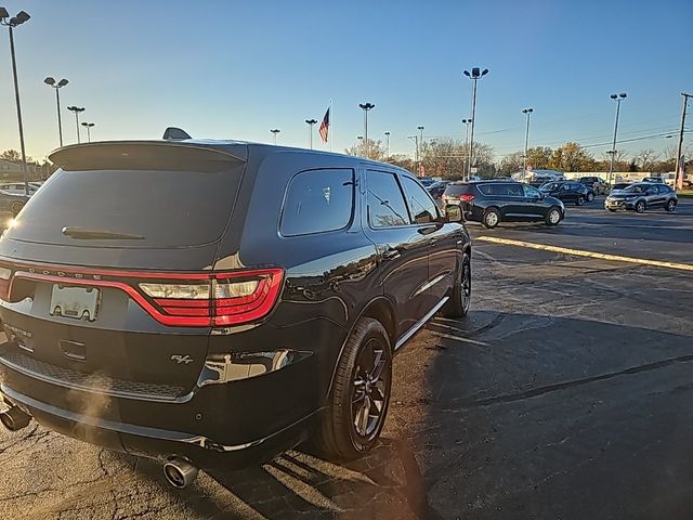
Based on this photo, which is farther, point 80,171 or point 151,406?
point 80,171

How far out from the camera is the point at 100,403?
2.23 m

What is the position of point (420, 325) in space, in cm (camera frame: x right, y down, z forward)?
(62, 54, 432)

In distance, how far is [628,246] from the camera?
43.9 feet

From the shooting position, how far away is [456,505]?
8.54 feet

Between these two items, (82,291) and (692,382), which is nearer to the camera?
(82,291)

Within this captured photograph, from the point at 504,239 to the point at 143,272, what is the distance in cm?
1398

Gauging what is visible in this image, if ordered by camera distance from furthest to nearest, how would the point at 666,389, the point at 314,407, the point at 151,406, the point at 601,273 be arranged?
the point at 601,273 > the point at 666,389 > the point at 314,407 > the point at 151,406

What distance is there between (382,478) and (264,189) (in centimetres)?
168

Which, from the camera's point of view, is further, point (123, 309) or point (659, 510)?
point (659, 510)

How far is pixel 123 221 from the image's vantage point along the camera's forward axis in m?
2.38

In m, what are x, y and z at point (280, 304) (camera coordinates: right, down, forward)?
(-0.28, 0.19, 2.25)

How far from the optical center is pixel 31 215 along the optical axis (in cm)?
270

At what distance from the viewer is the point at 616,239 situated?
590 inches

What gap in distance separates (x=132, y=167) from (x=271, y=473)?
1.78 m

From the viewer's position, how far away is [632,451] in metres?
3.13

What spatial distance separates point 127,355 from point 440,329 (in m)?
3.94

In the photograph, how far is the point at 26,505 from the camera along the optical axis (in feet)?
8.45

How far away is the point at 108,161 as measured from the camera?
2.66m

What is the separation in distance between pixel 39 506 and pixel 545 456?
2740mm

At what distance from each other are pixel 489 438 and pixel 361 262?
1.40 meters

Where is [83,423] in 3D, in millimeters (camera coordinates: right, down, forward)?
(-1146, 711, 2268)

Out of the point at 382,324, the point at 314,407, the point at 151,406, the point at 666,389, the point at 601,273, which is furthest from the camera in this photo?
the point at 601,273
